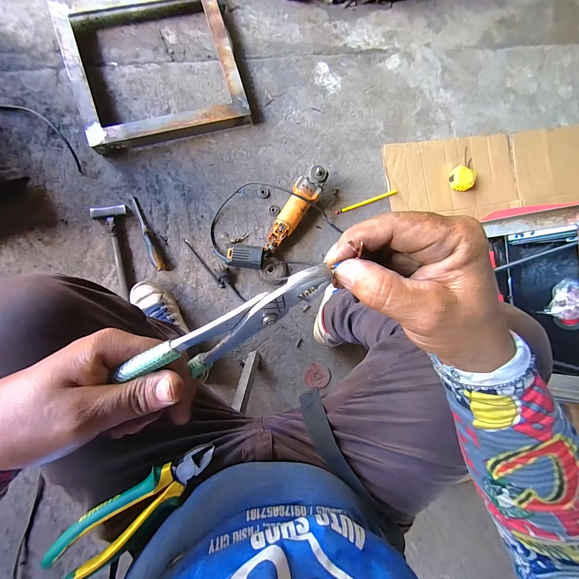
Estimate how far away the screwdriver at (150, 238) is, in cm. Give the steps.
Edge pixels: (131, 195), (162, 271)
Real size across the view ≈ 20.6 cm
Size in pixels = √((162 - 131)² + (271 - 195)²) = 82 px
Focal length ≈ 260 px
Depth = focal length × real size / size in pixels = 260 × 20.6 / 82 = 65.3 cm
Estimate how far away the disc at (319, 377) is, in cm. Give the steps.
Edge pixels: (304, 376), (331, 376)
Real size across the view ≈ 7.6 cm
Size in pixels = 331 - 304 = 27 px
Depth = focal length × real size / size in pixels = 260 × 7.6 / 27 = 73.2 cm
